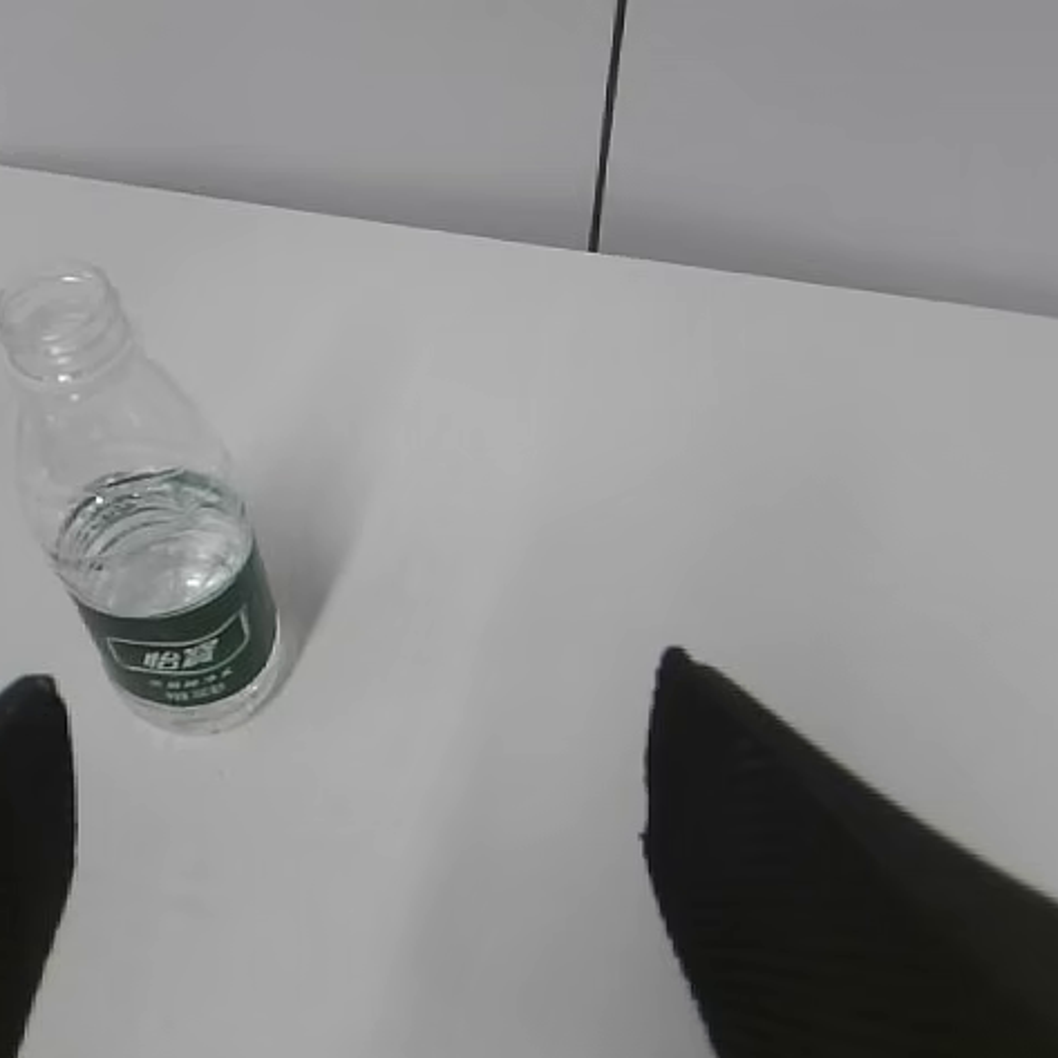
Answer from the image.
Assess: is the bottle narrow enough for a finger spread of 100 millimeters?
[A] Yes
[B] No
[A]
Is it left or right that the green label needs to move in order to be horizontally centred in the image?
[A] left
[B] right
[B]
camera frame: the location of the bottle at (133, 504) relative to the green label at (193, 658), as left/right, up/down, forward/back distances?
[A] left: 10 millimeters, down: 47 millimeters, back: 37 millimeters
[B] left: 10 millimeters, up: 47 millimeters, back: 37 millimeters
[B]
